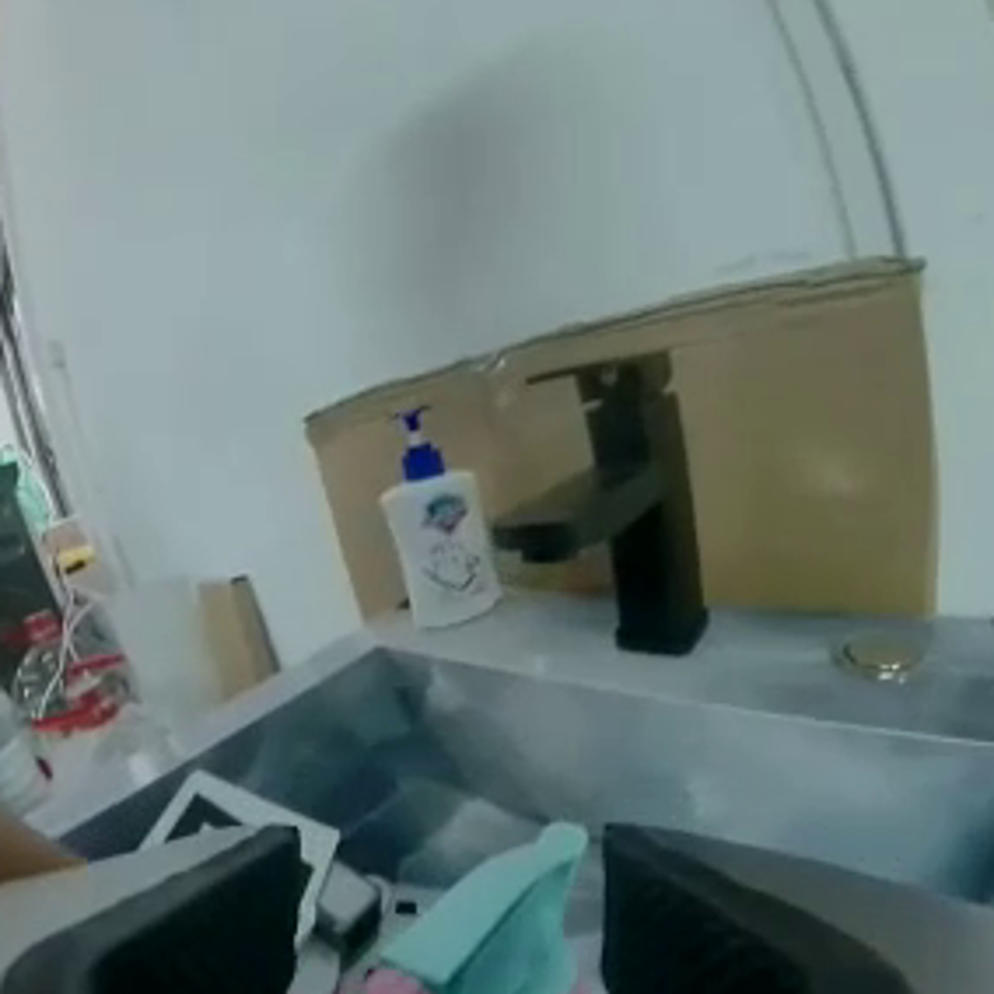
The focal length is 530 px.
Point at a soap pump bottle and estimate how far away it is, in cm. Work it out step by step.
Location: (439, 530)
Endpoints: (388, 529), (476, 505)
Apparent size = √((476 − 388)² + (529 − 505)²) = 91 px
Real size ≈ 7.1 cm
Depth = focal length × real size ÷ apparent size = 530 × 7.1 ÷ 91 = 41.4 cm
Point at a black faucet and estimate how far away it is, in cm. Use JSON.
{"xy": [635, 498], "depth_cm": 23.6}
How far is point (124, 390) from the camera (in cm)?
112.8
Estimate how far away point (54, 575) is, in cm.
112.3
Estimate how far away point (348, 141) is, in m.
0.458
